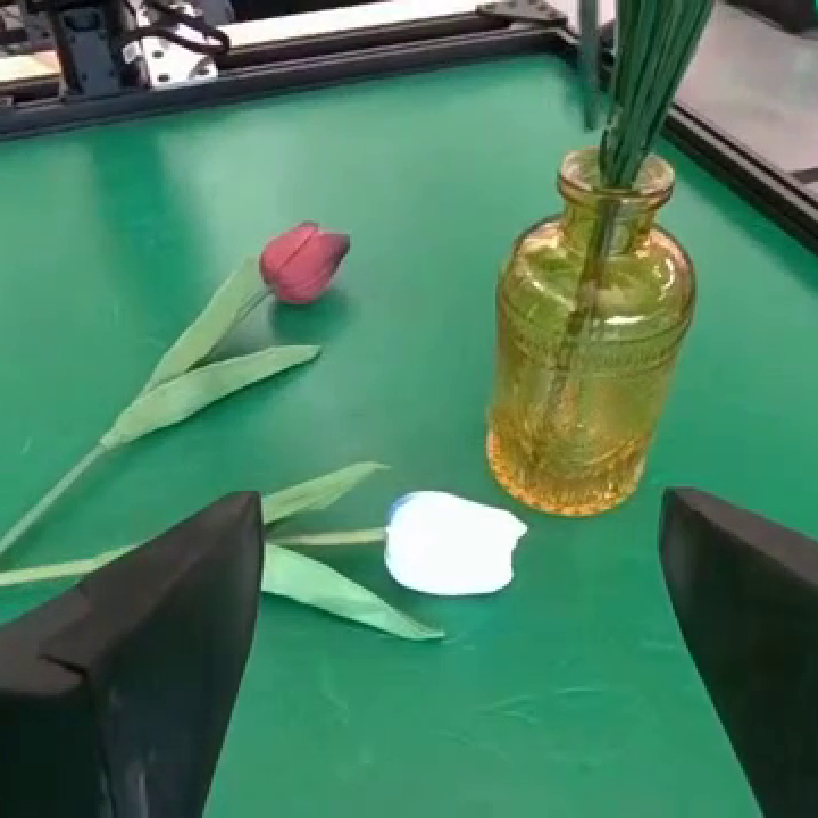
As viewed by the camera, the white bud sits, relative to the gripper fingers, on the right.
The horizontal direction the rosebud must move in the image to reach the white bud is right.
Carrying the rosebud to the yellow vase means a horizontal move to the right in the frame.
